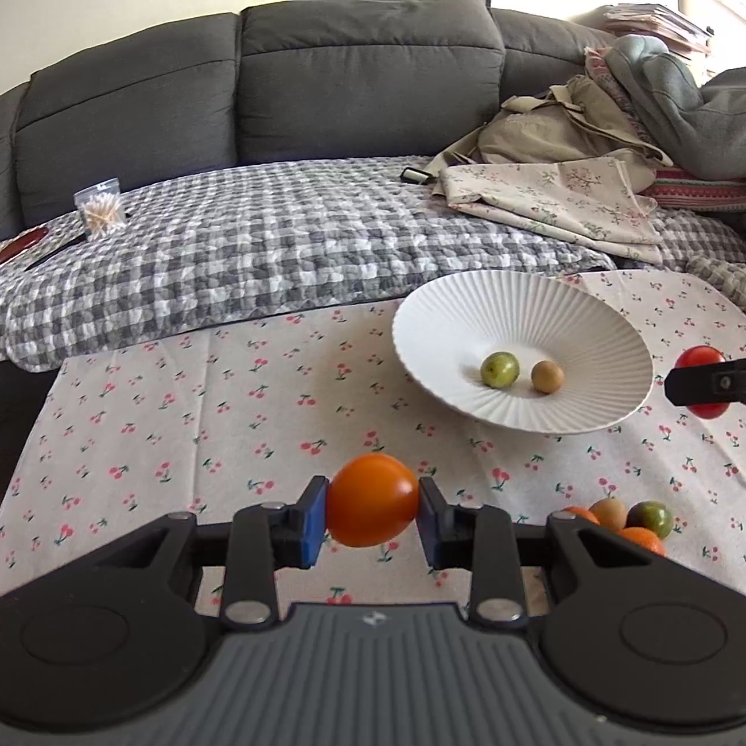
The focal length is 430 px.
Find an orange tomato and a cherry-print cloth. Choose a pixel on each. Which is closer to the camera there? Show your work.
Orange tomato: at (370, 506), depth ~ 13.5 cm
Cherry-print cloth: at (211, 423), depth ~ 31.2 cm
Depths: 13.5 < 31.2
Answer: orange tomato
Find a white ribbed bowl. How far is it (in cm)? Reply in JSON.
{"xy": [463, 317], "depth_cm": 36.9}
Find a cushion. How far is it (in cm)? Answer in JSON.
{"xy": [364, 78], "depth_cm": 70.8}
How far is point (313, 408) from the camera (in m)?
0.32
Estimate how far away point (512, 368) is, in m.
0.31
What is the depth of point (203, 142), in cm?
73.2
